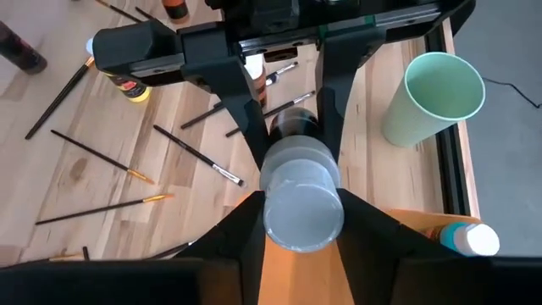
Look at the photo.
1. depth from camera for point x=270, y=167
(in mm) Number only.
114
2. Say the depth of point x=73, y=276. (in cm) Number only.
3.5
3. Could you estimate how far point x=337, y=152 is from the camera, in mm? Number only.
150
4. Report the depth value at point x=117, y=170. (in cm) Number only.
35.5
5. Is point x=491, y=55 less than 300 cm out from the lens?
Yep
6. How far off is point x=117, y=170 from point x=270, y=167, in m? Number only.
0.316
